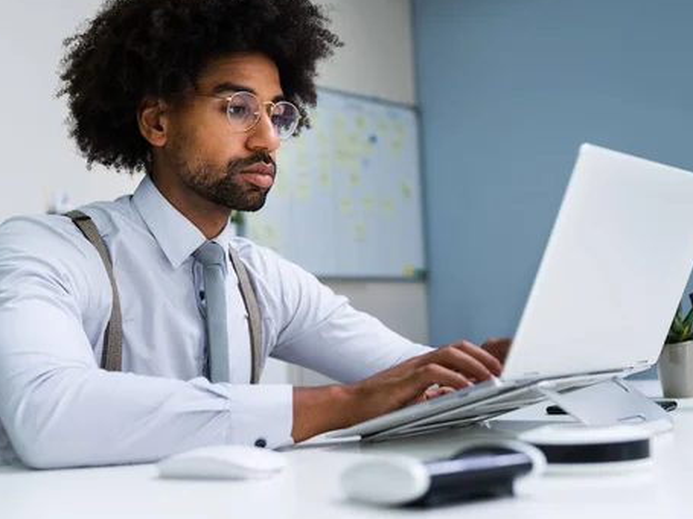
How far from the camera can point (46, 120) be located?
3.17 meters

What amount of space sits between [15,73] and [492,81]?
7.60 ft

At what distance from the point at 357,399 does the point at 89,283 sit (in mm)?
463

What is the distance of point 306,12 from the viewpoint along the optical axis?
1.91 m

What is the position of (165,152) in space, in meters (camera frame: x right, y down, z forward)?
(-0.32, -0.19, 1.71)

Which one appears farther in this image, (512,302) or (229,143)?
(512,302)

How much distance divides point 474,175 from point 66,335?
3.63 m

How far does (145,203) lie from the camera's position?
158 cm

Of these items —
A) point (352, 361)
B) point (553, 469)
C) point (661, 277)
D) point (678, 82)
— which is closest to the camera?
point (553, 469)

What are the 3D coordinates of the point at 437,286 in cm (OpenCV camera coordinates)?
(45, 14, 479)

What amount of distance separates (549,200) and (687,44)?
893 millimetres

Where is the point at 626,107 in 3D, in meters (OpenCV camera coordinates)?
(1.22, -0.67, 4.21)

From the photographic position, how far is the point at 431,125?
15.9 ft

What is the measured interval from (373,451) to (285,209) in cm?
315

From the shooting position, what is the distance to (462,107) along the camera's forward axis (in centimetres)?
472

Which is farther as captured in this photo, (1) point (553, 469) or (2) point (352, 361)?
(2) point (352, 361)

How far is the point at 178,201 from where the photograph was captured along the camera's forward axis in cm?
165

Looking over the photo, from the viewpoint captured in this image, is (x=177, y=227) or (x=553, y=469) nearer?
(x=553, y=469)

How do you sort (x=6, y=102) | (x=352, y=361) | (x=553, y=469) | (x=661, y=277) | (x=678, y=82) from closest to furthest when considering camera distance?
(x=553, y=469) < (x=661, y=277) < (x=352, y=361) < (x=6, y=102) < (x=678, y=82)

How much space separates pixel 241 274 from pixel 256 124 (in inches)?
9.9

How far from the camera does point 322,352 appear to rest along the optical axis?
70.2 inches

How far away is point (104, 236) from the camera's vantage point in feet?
5.00

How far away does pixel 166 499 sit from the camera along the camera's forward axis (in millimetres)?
775
